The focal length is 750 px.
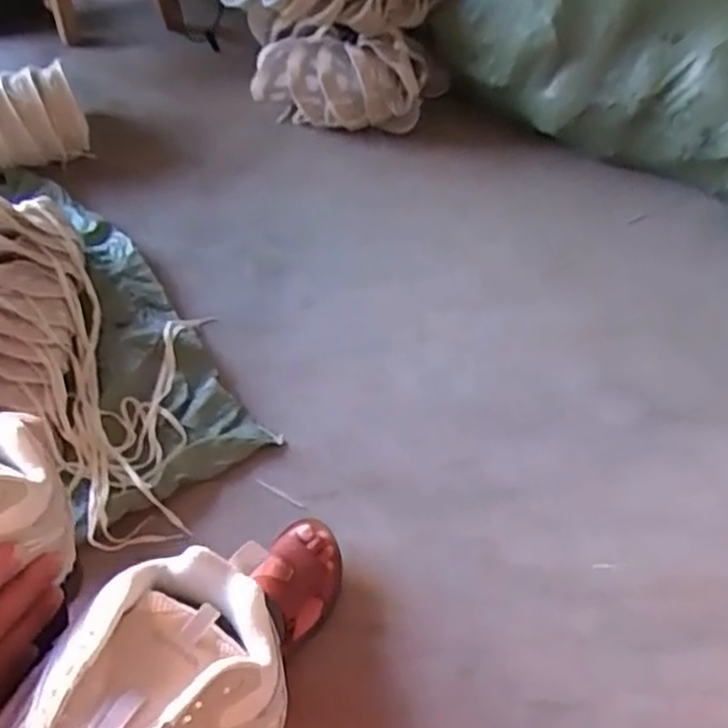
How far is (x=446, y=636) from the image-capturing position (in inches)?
35.94

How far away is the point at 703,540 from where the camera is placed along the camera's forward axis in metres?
1.015

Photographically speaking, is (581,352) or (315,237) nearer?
(581,352)

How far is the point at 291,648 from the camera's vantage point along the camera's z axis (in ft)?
2.879

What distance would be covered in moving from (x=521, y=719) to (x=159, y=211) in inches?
40.38

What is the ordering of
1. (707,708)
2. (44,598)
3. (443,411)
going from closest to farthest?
(44,598)
(707,708)
(443,411)

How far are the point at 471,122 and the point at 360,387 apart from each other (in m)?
0.688

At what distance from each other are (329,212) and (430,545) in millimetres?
685

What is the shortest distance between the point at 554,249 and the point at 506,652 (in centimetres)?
77.7

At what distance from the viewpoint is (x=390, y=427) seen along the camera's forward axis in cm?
112.4

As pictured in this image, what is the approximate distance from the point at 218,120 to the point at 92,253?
453 mm

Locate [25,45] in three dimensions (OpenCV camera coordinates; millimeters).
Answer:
(-642, -600, 1493)

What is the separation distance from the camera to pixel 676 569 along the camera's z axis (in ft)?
3.255

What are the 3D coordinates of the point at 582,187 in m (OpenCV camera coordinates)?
(0.435, -0.346, 1.506)

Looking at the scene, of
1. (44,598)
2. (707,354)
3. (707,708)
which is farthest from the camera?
(707,354)

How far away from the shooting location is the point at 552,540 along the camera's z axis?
1016 mm

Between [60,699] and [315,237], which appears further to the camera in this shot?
[315,237]

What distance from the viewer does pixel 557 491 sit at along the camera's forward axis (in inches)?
41.79

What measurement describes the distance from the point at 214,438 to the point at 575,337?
619 mm

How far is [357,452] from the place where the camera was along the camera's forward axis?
1101 mm

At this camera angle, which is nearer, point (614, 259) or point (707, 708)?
point (707, 708)

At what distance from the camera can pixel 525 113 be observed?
4.944 feet

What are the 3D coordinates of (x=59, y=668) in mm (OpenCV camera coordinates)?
(-160, 161, 388)
